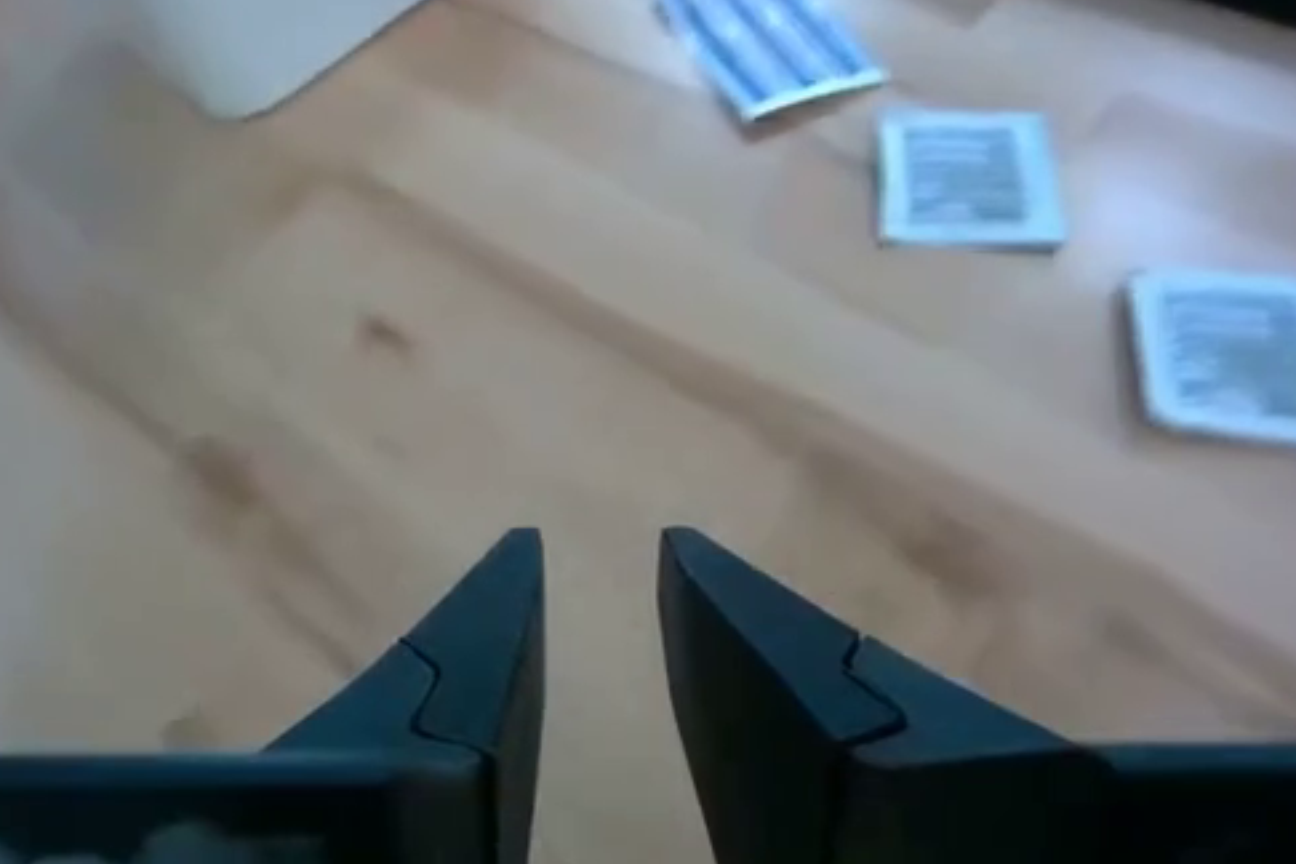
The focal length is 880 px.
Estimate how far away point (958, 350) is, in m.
0.25
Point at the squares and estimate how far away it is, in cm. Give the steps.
Position in the image: (969, 180)
Edges: (877, 175), (1058, 181)
Size in pixels = √((1058 - 877)² + (181 - 175)²) = 181 px
True size ≈ 5.5 cm
Distance from the camera = focal length · true size / size in pixels = 880 · 5.5 / 181 = 26.7 cm
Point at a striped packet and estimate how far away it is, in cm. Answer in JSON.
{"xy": [772, 30], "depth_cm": 32.8}
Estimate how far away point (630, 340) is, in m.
0.27
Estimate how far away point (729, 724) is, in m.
0.08
